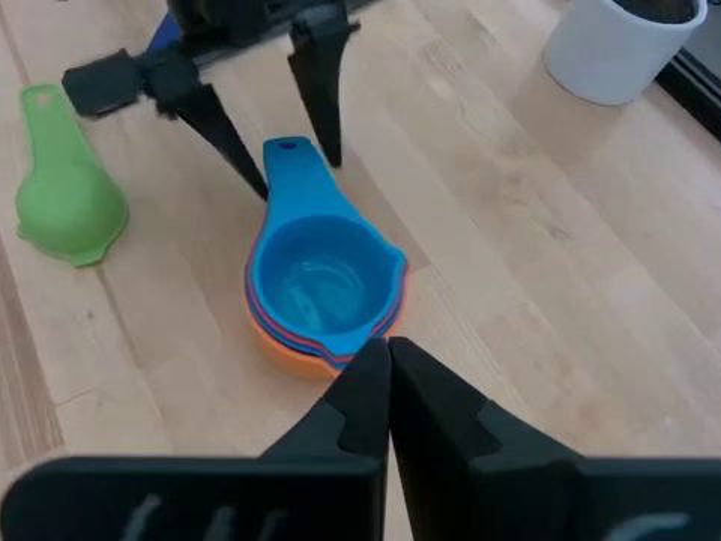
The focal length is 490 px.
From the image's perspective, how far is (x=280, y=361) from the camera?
24.5cm

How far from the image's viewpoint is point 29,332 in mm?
257

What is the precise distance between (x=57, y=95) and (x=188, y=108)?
0.15 metres

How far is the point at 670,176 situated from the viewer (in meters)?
0.40

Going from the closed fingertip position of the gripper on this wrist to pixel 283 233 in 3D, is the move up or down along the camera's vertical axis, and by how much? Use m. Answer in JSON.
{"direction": "up", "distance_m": 0.037}

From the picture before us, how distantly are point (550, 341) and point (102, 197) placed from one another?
28.5cm

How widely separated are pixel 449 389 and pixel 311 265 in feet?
0.62

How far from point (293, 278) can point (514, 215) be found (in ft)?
0.59

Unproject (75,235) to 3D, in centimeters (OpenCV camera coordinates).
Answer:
(-16.3, -2.0, 27.0)

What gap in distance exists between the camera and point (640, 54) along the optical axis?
0.38m

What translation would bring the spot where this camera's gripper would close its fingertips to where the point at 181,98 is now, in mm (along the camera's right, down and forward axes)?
(-91, -101, 118)

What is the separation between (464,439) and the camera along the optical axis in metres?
0.06

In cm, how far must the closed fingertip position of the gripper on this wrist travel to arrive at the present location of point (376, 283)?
14.1

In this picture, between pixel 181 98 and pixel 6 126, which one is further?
pixel 6 126

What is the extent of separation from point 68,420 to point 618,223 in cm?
37.8

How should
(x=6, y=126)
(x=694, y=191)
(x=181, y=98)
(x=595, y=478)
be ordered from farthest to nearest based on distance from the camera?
1. (x=694, y=191)
2. (x=6, y=126)
3. (x=181, y=98)
4. (x=595, y=478)

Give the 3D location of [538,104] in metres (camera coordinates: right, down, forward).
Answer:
(0.147, -0.138, 0.409)

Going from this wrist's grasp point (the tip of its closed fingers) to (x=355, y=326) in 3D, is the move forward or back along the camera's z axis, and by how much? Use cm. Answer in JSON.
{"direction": "forward", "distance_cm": 12.7}

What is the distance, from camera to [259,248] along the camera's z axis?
9.26 inches

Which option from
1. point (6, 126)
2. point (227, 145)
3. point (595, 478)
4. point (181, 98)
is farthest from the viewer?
point (6, 126)

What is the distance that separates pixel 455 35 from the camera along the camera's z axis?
0.43 m

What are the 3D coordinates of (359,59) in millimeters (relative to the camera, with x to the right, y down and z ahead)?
(-1, -173, 399)

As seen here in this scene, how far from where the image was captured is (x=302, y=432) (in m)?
0.06

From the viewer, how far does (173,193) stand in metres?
0.31

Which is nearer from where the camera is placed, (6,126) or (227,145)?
(227,145)

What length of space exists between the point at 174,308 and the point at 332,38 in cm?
17.2

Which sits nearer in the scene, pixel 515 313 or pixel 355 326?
pixel 355 326
